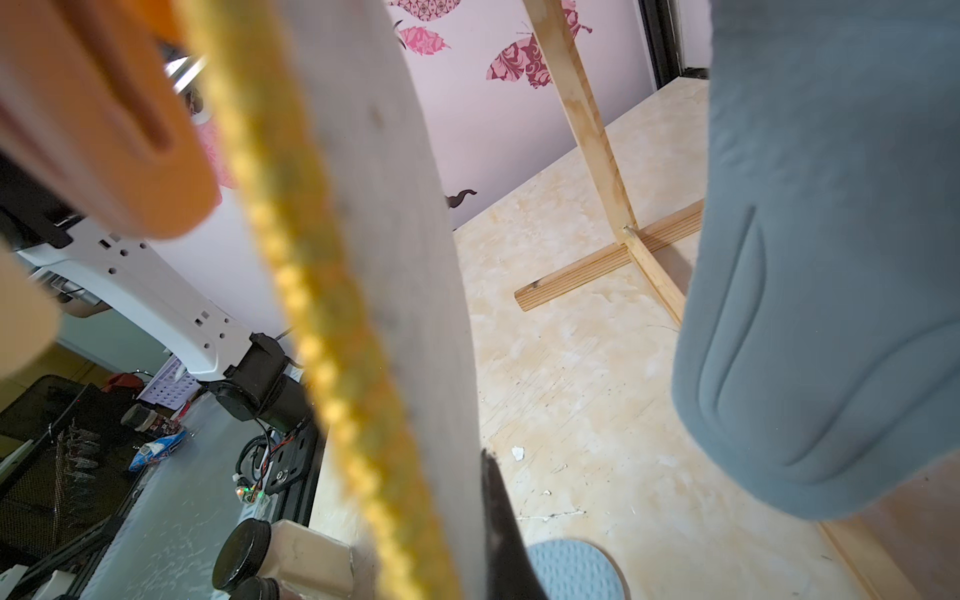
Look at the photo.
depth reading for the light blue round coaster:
224 mm.
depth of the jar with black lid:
271 mm.
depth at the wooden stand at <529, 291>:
390 mm.
